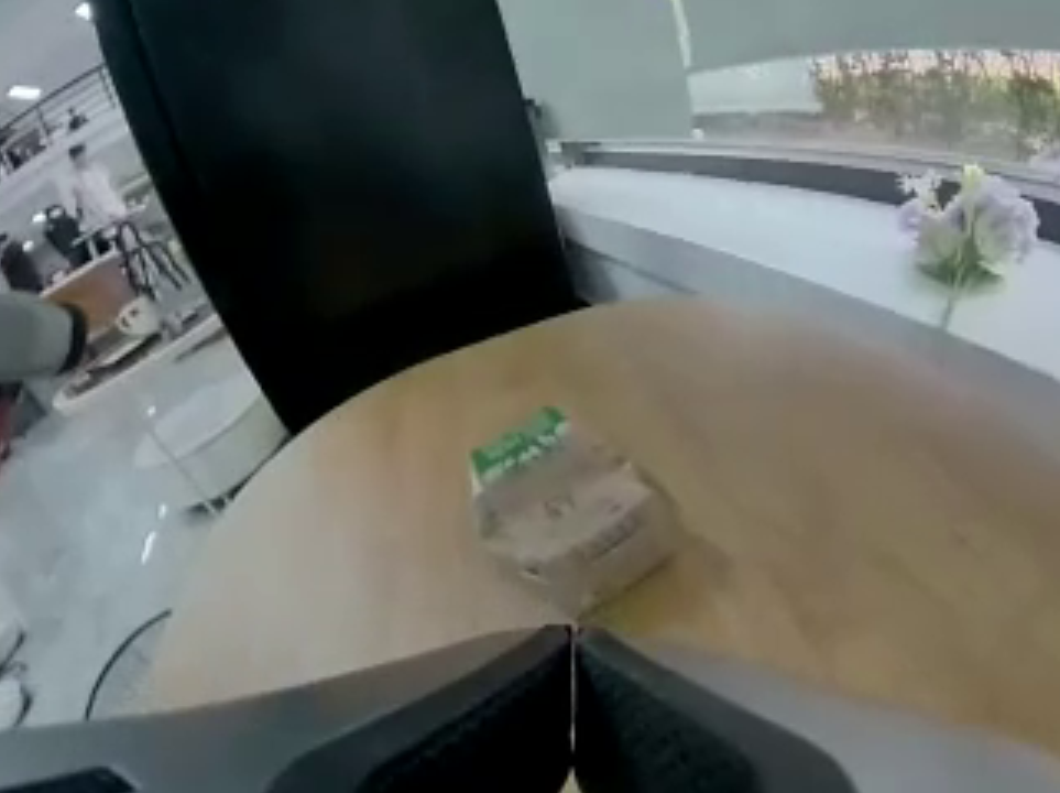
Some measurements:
the table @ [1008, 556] → the carton @ [563, 497] length (mm) = 196
the carton width (real) (mm) = 93
